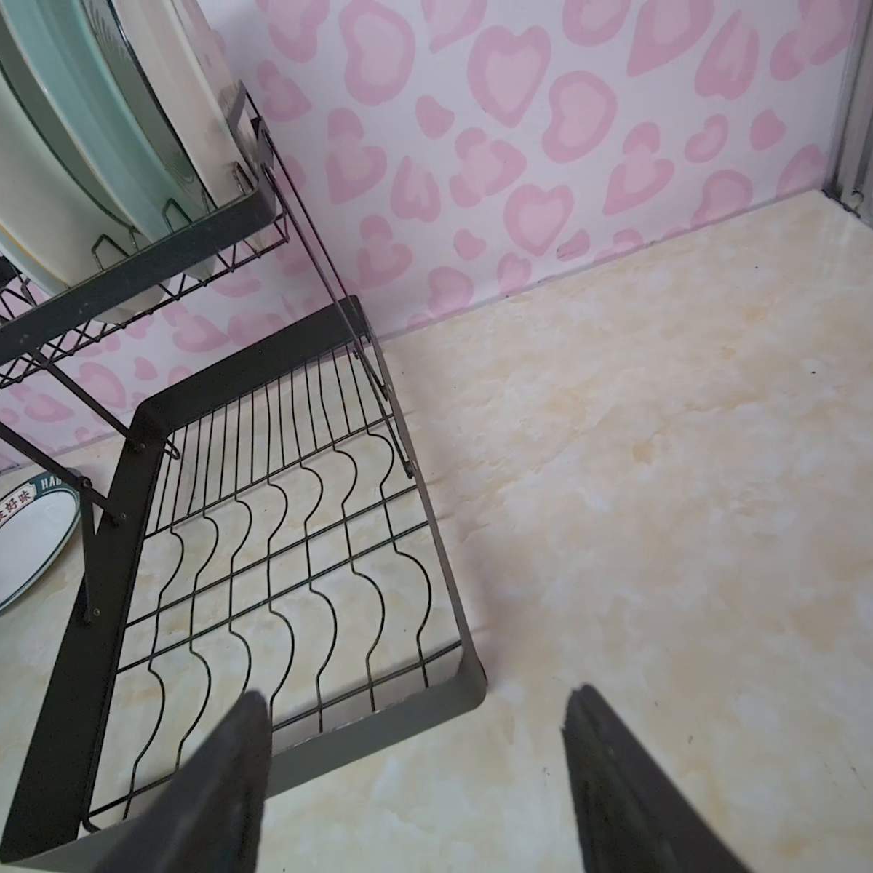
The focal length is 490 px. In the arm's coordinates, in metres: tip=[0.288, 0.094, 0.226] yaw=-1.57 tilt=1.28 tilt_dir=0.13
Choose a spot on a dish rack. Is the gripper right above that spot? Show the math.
Dish rack: at (268, 568)
Where the gripper would land: (574, 862)
Error right in the image ≈ -0.200 m
Error up in the image ≈ 0.182 m
Image right, in the arm's axes = (cos(yaw), sin(yaw)) = (cos(-1.57), sin(-1.57)) = (0.001, -1.000)
Image up, in the arm's axes = (-sin(yaw), cos(yaw)) = (1.000, 0.001)
Move = error right * image right + error up * image up = -0.200 * (0.001, -1.000) + 0.182 * (1.000, 0.001) = (0.182, 0.200) m
New position = tip + move = (0.288, 0.094) + (0.182, 0.200) = (0.470, 0.294) m
Distance to move = sqrt(0.182^2 + 0.200^2) = 0.270 m
Lined up (within 0.02 m)? 0.270 >= 0.02, so no
